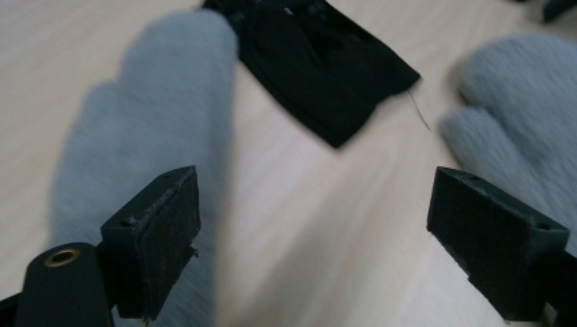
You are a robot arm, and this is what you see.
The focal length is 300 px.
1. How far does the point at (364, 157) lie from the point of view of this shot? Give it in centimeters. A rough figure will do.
About 19 cm
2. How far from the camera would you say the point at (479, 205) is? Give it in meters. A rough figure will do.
About 0.07 m
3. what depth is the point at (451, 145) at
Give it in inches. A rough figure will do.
About 8 in
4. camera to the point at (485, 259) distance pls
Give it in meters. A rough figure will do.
About 0.07 m
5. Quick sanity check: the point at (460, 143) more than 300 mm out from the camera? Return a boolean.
False
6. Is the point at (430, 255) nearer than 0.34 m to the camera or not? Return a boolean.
True
